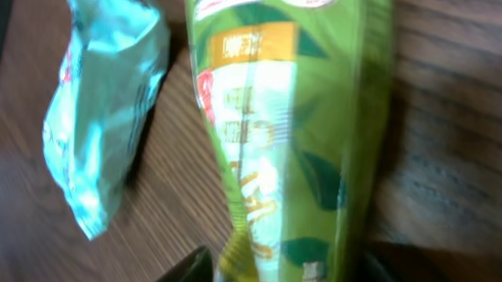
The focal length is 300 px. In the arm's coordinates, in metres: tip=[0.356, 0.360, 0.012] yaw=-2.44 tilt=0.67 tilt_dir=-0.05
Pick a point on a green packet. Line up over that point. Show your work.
Green packet: pixel (291, 58)
Where the gripper would land: (310, 248)
Error right in the picture ≈ 0.017 m (measured parallel to the ground, though from here the point appears left of the landing spot)
Error up in the picture ≈ 0.055 m
Picture right, in the arm's axes = (cos(yaw), sin(yaw)) = (cos(-2.44), sin(-2.44)) = (-0.764, -0.645)
Picture up, in the arm's axes = (-sin(yaw), cos(yaw)) = (0.645, -0.764)
Move = error right × picture right + error up × picture up = 0.017 × (-0.764, -0.645) + 0.055 × (0.645, -0.764) = (0.022, -0.053) m
New position = tip + move = (0.356, 0.360) + (0.022, -0.053) = (0.378, 0.307) m
Length of the move = √(0.022² + (-0.053)²) = 0.057 m
Lined up to begin with (within 0.02 m)? 0.057 ≥ 0.02, so no
